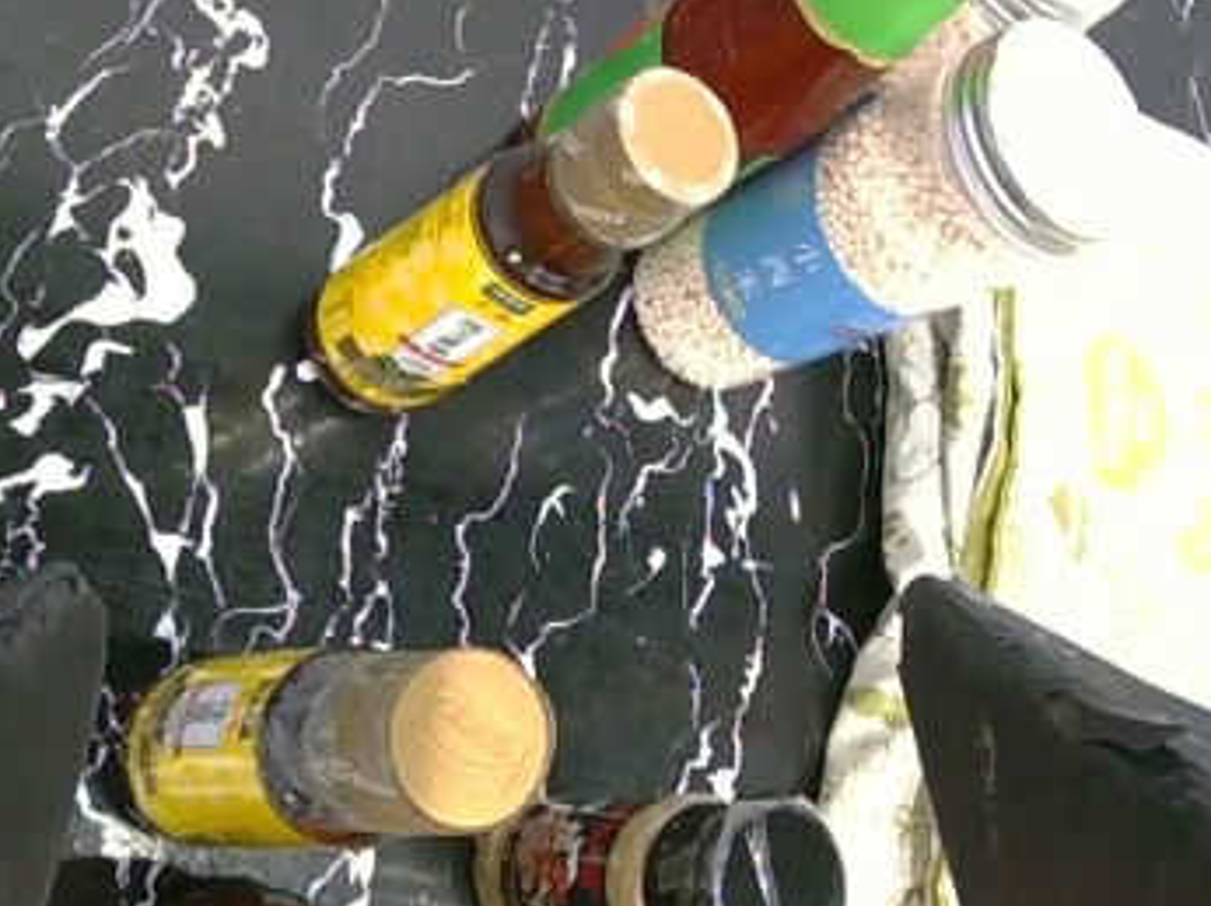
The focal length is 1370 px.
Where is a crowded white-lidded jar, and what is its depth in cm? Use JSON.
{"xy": [999, 159], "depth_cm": 31.3}
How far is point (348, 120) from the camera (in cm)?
40.2
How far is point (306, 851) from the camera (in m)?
0.348
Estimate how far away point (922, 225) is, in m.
0.337
